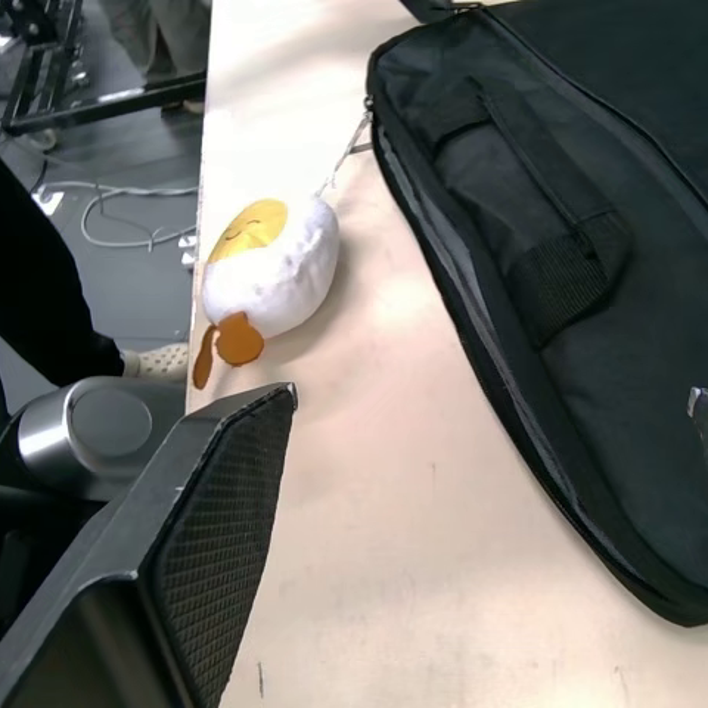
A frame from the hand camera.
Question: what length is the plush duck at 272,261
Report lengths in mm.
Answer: 87

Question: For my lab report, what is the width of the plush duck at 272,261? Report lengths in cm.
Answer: 5.3

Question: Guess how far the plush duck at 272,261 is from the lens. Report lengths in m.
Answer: 0.264

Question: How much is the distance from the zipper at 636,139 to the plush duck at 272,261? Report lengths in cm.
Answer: 17.9

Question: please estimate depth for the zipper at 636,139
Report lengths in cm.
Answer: 27.1

